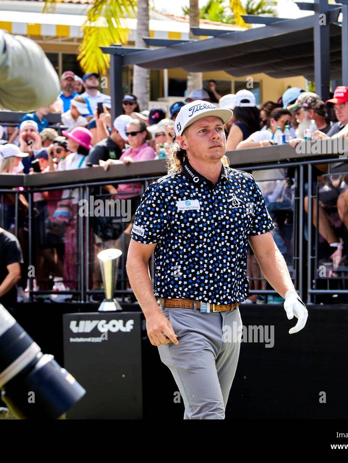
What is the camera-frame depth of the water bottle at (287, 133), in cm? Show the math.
Opposite edges: (287, 124), (287, 143)
Physical size parallel to the image plane ≈ 19.4 cm
Apparent size = 143 - 124 = 19 px
Focal length ≈ 910 px
Distance = focal length · physical size / apparent size = 910 · 19.4 / 19 = 929.2 cm
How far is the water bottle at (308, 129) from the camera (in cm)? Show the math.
Opposite edges: (310, 120), (305, 140)
Physical size parallel to the image plane ≈ 20.4 cm
Apparent size = √((310 - 305)² + (140 - 120)²) = 21 px
Distance = focal length · physical size / apparent size = 910 · 20.4 / 21 = 884.0 cm
